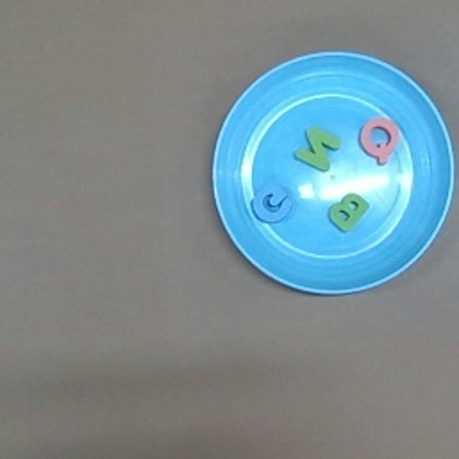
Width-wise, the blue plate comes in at 200 millimetres.
